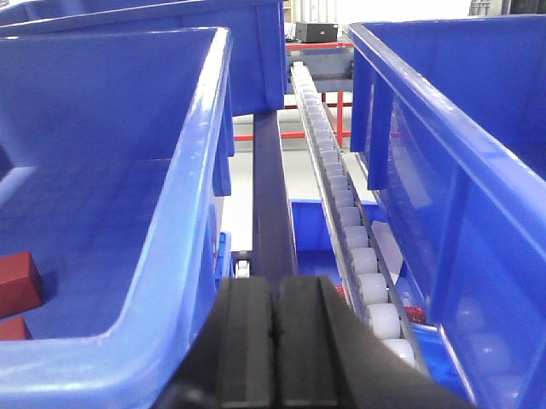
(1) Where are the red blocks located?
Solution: In the left blue bin
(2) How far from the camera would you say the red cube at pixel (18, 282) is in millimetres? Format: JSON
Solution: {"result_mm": 336}
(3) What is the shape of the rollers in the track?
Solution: The rollers appear to be short and cylindrical.
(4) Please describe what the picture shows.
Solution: The picture shows blue bins on either side of a narrow track of white rollers, with red blocks in the bin on the left and dark gripper fingers at the bottom edge.
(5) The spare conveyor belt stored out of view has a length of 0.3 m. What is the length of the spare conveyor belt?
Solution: The spare conveyor belt has a length of 0.3 m.
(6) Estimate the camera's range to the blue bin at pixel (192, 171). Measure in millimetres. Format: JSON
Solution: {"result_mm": 185}
